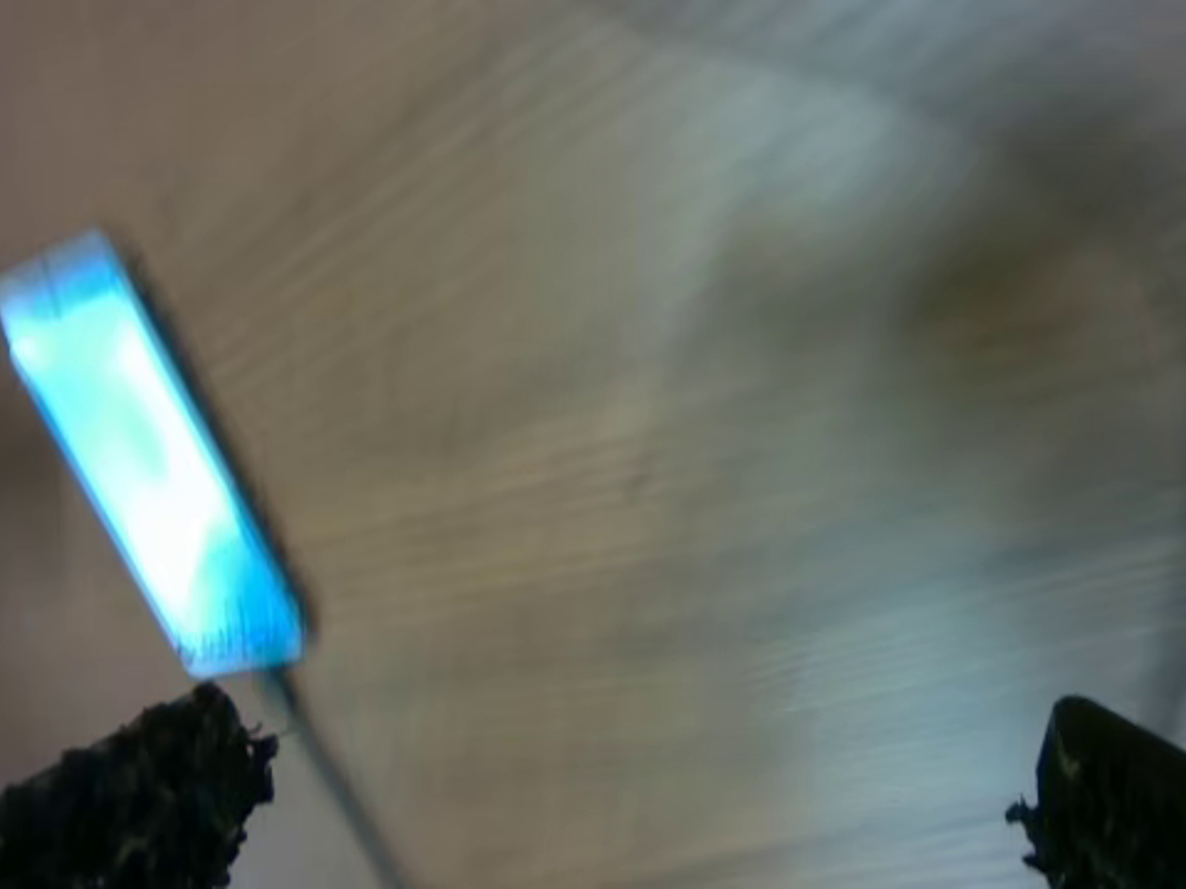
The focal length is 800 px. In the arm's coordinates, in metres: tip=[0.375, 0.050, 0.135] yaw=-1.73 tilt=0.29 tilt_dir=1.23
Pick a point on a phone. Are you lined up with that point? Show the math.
Phone: pixel (87, 349)
Going straight down, the gripper lands at: (802, 385)
Offset right in the picture ≈ -0.257 m
Offset up in the picture ≈ -0.008 m, ignoring height (the point only appears above the landing spot because of the viewpoint)
Picture right, in the arm's axes = (cos(yaw), sin(yaw)) = (cos(-1.73), sin(-1.73)) = (-0.159, -0.987)
Picture up, in the arm's axes = (-sin(yaw), cos(yaw)) = (0.987, -0.159)
Move = offset right × picture right + offset up × picture up = -0.257 × (-0.159, -0.987) + (-0.008) × (0.987, -0.159) = (0.033, 0.255) m
Target = tip + move = (0.375, 0.050) + (0.033, 0.255) = (0.408, 0.305) m
Distance to move = √(0.033² + 0.255²) = 0.257 m
Lined up (within 0.02 m)? 0.257 ≥ 0.02, so no
